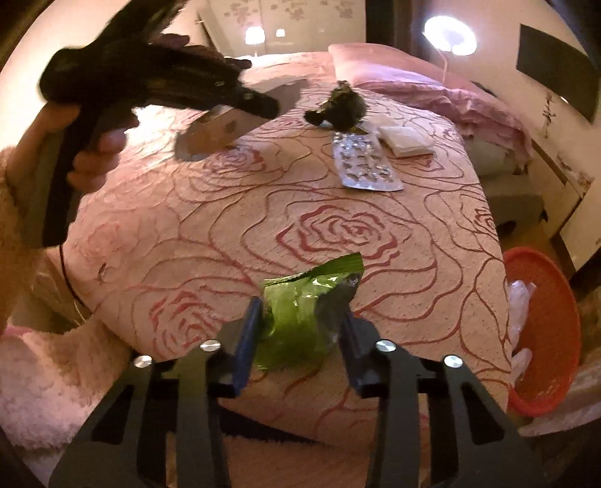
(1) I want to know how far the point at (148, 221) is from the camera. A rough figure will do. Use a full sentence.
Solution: In camera coordinates, the point at (148, 221) has a depth of 18 centimetres.
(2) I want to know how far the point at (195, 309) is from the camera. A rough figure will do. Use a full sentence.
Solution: In camera coordinates, the point at (195, 309) has a depth of 13 centimetres.
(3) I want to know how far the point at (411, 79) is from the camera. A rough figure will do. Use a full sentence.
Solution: In camera coordinates, the point at (411, 79) has a depth of 54 centimetres.
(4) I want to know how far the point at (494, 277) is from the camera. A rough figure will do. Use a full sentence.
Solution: In camera coordinates, the point at (494, 277) has a depth of 13 centimetres.
